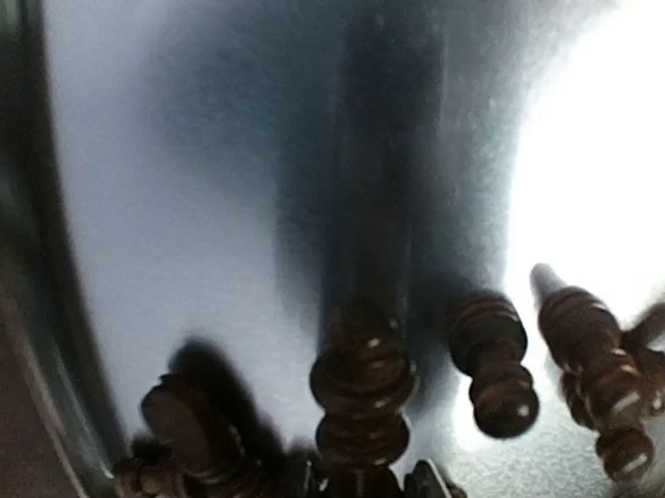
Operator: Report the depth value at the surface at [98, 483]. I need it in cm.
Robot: 12.0 cm.
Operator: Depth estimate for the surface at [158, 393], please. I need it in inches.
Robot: 3.9 in.
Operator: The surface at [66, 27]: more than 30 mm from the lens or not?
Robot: Yes.
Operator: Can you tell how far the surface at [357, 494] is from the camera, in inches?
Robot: 3.1 in.
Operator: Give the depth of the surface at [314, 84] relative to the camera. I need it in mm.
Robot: 77 mm.
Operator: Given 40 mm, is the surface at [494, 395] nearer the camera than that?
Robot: No.
